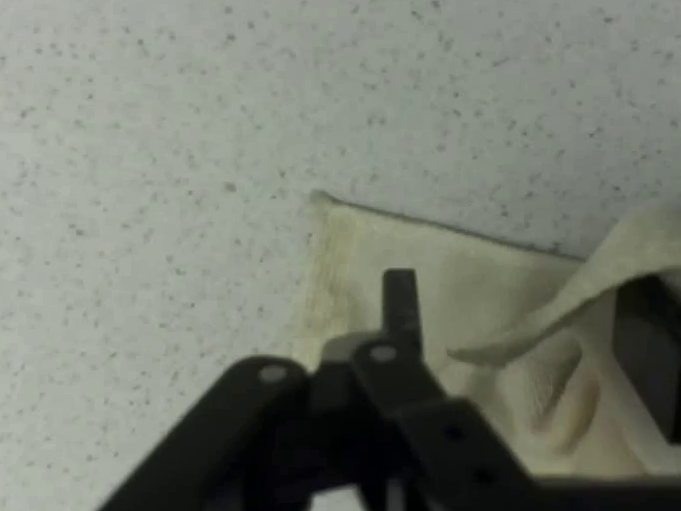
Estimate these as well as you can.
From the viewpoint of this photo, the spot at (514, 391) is 0.23 m away.
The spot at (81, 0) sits 0.20 m from the camera.
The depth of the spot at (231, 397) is 0.11 m.
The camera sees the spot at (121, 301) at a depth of 0.24 m.
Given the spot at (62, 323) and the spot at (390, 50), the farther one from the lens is the spot at (62, 323).
